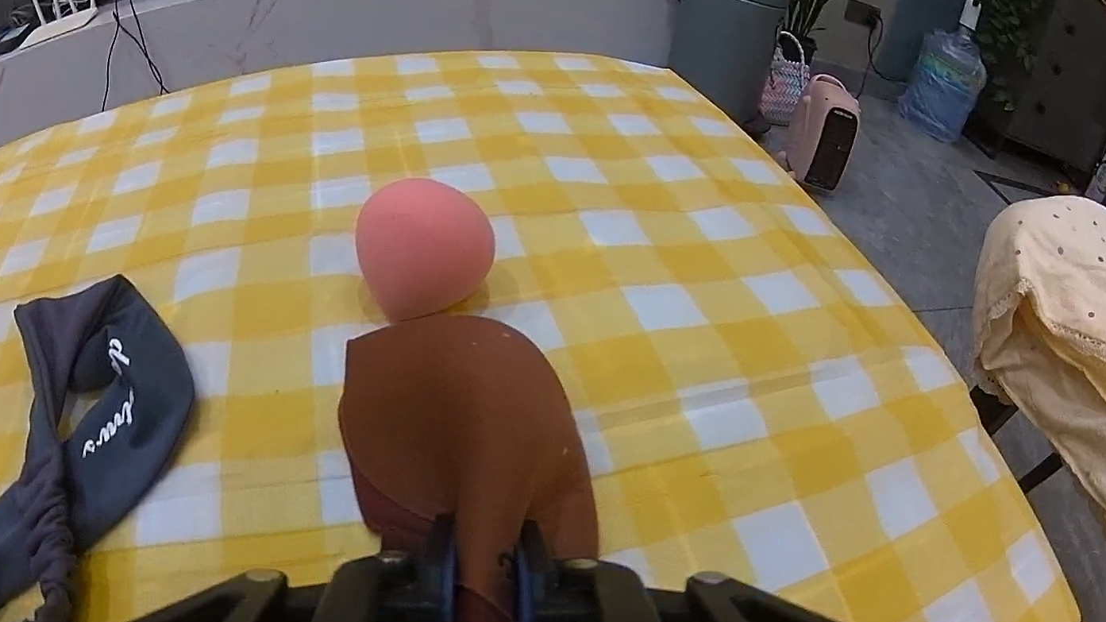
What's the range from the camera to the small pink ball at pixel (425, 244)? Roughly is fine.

roughly 0.19 meters

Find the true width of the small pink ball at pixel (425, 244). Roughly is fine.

roughly 0.05 meters

